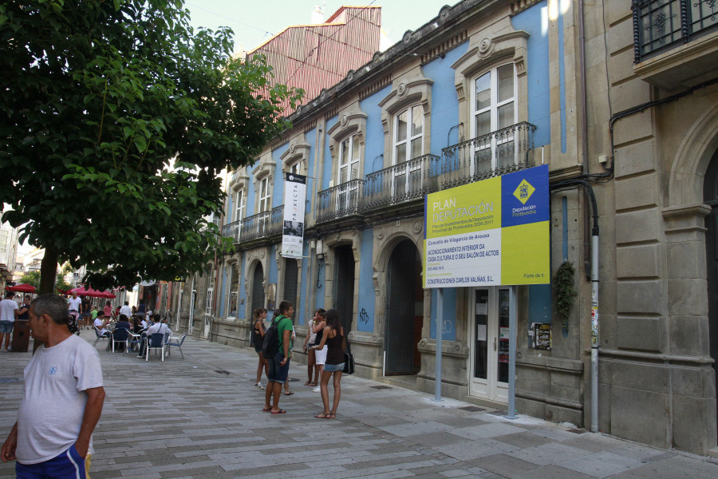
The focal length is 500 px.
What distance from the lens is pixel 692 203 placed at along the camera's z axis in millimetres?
6895

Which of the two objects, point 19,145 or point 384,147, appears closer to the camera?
point 19,145

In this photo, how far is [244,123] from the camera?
23.8ft

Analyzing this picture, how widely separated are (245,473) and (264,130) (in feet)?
15.4

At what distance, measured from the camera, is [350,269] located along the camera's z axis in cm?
1548

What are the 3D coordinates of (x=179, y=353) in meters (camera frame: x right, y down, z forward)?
(-6.19, 3.93, 17.28)

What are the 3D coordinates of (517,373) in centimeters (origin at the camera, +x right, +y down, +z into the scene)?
(279, 236, 882)

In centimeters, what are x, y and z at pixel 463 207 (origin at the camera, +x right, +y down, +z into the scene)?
(200, -60, 959)

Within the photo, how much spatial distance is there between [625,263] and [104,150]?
23.1 feet

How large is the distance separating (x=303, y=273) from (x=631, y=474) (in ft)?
39.4

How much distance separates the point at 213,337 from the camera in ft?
77.8

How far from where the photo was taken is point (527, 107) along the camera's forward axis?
9.47 m

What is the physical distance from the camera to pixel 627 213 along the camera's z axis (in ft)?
24.7

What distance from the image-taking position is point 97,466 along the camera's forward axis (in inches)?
200

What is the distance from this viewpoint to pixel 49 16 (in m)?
4.46

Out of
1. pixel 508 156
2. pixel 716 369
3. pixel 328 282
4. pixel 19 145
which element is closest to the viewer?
pixel 19 145

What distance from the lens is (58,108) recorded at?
4688mm

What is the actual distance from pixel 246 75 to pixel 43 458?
5.65 meters

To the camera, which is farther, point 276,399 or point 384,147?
point 384,147

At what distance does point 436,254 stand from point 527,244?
7.26 ft

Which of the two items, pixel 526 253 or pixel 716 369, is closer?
pixel 716 369

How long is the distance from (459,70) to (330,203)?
5.70 meters

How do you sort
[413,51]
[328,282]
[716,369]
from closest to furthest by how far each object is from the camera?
[716,369] → [413,51] → [328,282]
